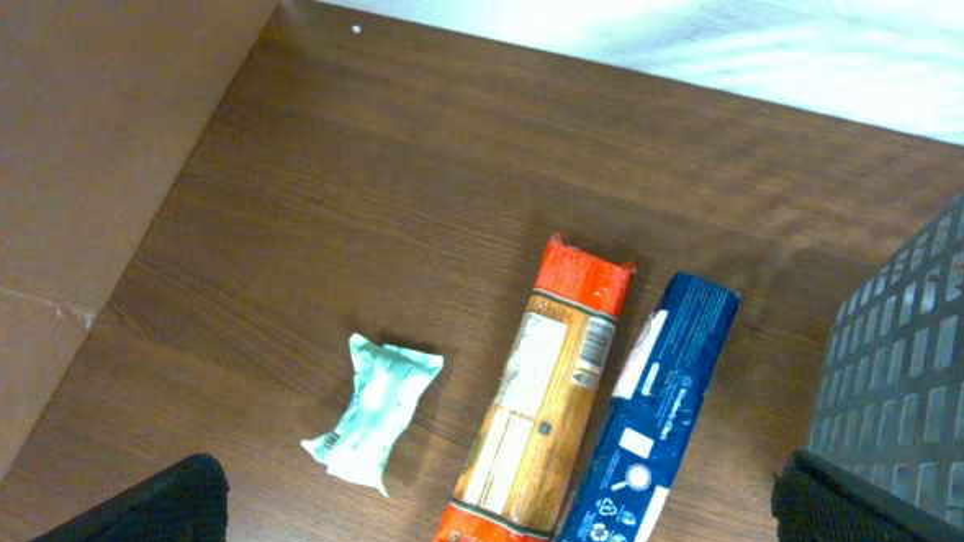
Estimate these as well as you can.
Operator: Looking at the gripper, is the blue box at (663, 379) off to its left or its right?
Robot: Right.
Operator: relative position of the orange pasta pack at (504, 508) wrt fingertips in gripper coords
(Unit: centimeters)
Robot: 1.3 cm to the left, then 25.3 cm down, then 22.3 cm forward.
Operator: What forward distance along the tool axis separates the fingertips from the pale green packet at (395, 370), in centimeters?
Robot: ~30.5 cm.
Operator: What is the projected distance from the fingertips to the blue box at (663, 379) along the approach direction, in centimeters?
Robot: ~25.4 cm.
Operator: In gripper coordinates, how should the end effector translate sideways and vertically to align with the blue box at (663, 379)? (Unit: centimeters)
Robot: 10.4 cm to the right, then 15.5 cm down.
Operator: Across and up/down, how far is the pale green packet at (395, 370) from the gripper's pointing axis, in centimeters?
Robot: 10.7 cm to the left, then 18.3 cm down.
